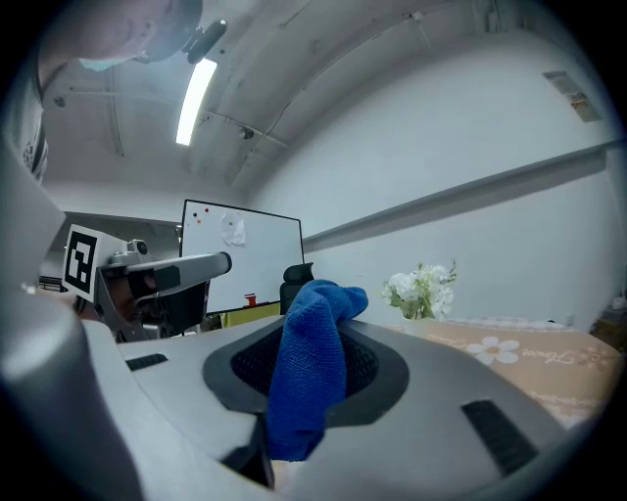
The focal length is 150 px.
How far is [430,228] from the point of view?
921mm

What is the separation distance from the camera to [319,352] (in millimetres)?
70

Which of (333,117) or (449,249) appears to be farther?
(333,117)

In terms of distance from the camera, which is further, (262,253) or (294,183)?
(294,183)

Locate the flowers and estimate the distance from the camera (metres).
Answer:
(420, 289), 0.219 metres

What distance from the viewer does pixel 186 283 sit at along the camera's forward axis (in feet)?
0.365

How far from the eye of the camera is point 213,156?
214.9 cm

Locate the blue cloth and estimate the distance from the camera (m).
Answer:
(312,368), 0.067 m

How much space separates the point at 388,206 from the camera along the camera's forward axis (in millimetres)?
1034

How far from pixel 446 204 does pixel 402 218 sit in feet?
1.161

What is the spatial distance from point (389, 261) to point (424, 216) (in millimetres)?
455

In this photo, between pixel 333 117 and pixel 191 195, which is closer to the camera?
pixel 333 117

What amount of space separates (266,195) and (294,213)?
95.2cm

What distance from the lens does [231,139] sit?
1.917 m

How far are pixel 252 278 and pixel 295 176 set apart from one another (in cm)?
143.8

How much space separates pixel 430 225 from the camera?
0.921 meters

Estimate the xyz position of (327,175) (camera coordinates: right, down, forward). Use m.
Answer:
(0.156, -0.759, 1.483)

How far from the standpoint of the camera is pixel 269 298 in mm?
1290

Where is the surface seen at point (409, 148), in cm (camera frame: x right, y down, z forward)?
(73.8, -75.7, 89.2)
